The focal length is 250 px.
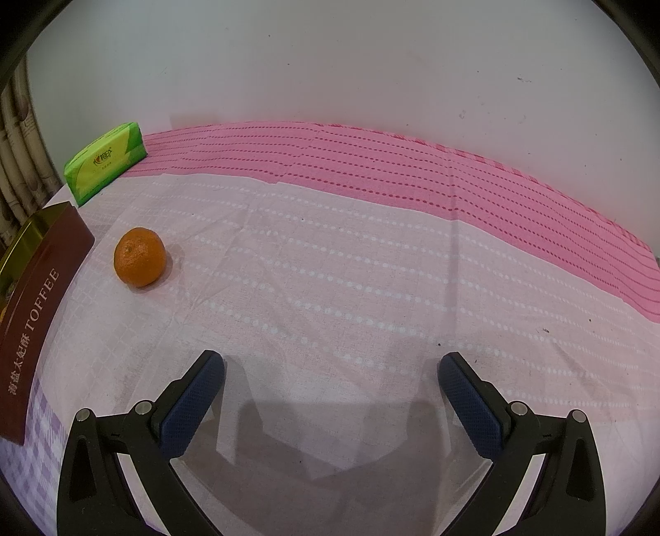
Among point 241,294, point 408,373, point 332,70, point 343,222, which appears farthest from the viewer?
point 332,70

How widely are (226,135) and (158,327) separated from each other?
0.269m

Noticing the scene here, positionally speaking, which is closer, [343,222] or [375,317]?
[375,317]

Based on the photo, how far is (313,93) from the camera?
0.827ft

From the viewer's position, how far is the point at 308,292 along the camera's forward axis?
0.135 meters

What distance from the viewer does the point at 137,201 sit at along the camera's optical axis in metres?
0.197

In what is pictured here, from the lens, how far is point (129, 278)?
120mm

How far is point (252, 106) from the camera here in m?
0.282

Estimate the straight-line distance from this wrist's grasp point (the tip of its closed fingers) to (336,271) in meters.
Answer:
0.043

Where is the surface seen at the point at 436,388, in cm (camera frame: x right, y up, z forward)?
(4.9, -5.1, 10.3)

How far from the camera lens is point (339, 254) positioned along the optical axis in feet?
0.497

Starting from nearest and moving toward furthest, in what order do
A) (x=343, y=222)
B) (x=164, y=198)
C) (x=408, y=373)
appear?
1. (x=408, y=373)
2. (x=343, y=222)
3. (x=164, y=198)

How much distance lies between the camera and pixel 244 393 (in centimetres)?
10.3

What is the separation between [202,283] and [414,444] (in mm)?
141

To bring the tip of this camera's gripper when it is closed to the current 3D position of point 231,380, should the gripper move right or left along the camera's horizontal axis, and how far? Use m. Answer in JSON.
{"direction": "left", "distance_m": 0.047}

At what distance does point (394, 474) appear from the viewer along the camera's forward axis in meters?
0.081

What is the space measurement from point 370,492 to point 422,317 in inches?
3.54

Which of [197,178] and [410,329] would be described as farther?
[197,178]

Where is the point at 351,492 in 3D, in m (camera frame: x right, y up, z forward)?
(0.008, -0.087, 0.077)

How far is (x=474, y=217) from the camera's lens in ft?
0.577

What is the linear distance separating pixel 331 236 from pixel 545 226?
0.210 meters

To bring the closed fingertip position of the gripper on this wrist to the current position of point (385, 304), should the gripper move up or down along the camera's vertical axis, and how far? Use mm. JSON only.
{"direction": "up", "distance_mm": 23}

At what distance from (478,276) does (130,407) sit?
0.713 ft

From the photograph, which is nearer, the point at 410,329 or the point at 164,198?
the point at 410,329

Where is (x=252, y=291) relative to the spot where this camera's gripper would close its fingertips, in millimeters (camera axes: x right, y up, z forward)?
(-44, 30, 6)

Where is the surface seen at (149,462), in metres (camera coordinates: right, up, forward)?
(-0.045, -0.045, 0.038)

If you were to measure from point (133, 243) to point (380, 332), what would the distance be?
153mm
